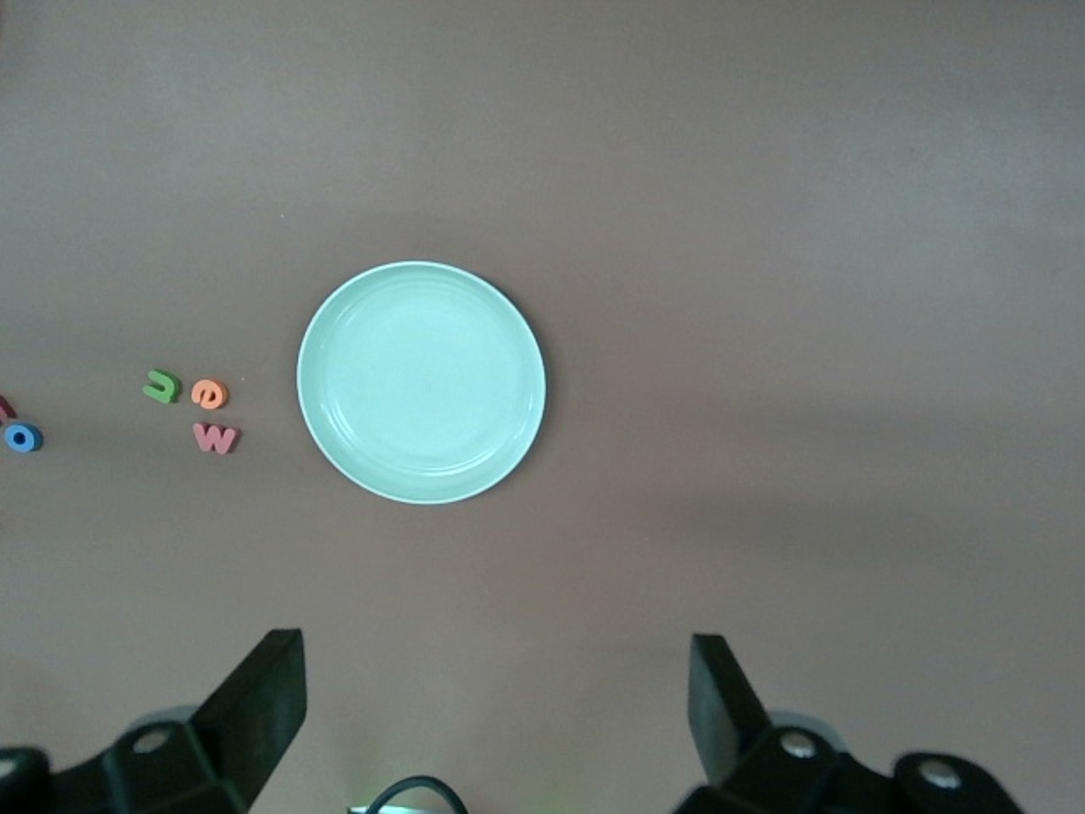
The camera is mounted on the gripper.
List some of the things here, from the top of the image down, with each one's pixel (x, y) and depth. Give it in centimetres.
turquoise plate: [419, 382], 54.6 cm
orange letter: [209, 394], 55.1 cm
blue letter: [22, 436], 56.4 cm
pink letter: [221, 440], 56.1 cm

